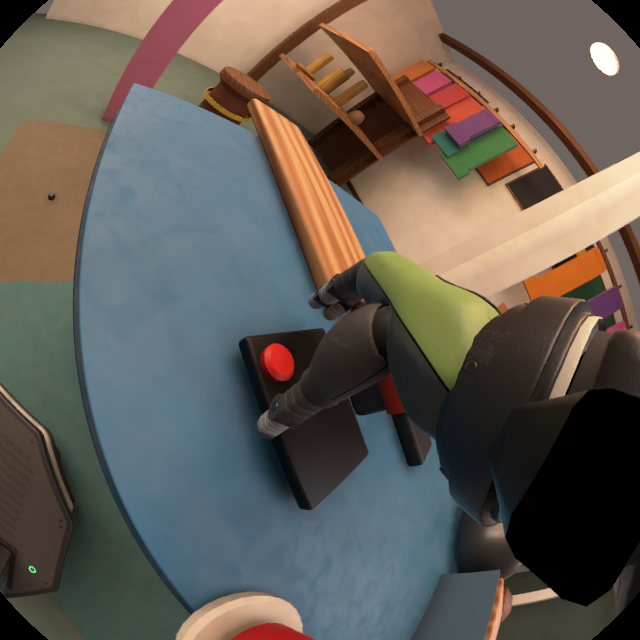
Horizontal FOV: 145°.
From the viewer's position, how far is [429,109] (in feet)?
7.373

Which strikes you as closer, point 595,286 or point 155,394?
point 155,394

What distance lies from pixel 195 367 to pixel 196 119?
34.9 cm

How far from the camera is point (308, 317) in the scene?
280 millimetres

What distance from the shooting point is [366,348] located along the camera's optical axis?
8.9 centimetres

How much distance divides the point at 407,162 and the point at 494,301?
247.9cm

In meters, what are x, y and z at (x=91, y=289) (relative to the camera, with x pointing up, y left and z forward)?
(0.019, 0.144, 0.113)

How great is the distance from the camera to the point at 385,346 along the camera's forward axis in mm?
87

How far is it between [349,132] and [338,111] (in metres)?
1.374

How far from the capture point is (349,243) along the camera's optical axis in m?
0.396

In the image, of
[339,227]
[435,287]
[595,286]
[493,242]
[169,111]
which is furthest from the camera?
[595,286]

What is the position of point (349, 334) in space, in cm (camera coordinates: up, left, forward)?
(-0.5, -1.1, 9.3)

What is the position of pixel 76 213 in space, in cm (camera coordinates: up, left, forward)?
(43.0, 98.4, 61.6)

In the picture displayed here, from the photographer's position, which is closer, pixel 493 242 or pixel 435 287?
pixel 435 287

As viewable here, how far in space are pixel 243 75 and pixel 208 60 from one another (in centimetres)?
174.0

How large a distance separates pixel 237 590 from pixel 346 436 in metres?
0.162

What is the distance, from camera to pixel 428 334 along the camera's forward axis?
2.59 inches

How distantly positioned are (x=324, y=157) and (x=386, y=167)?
1030 mm

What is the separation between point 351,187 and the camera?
12.671 ft

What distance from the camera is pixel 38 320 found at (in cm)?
43.9

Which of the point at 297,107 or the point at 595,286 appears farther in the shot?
the point at 297,107

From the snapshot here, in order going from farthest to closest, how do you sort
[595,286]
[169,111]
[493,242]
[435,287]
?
[595,286]
[493,242]
[169,111]
[435,287]

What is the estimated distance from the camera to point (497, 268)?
1.203 meters
